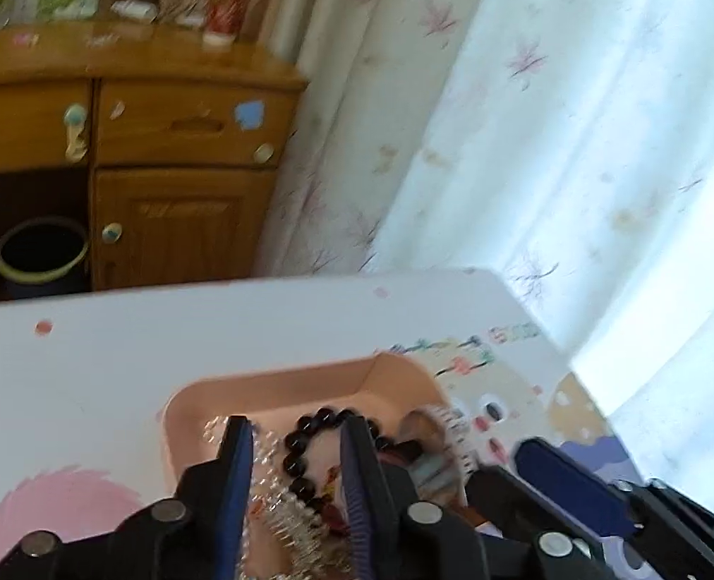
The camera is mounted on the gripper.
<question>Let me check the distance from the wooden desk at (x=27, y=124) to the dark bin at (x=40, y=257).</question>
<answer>about 0.489 metres</answer>
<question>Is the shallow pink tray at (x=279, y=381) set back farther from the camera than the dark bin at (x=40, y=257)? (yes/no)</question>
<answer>no</answer>
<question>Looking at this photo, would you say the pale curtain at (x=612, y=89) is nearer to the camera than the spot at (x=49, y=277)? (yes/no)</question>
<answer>yes</answer>
